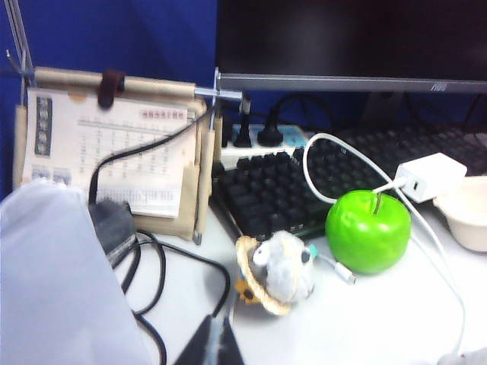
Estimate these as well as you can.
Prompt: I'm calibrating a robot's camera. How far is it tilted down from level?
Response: 34 degrees

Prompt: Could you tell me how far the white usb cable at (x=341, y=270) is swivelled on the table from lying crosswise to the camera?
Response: 54 degrees

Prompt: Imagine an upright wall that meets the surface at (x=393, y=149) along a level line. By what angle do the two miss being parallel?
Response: 84 degrees

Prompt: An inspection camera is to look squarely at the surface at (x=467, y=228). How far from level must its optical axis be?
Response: 21 degrees

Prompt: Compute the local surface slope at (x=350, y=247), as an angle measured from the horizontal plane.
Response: 87 degrees

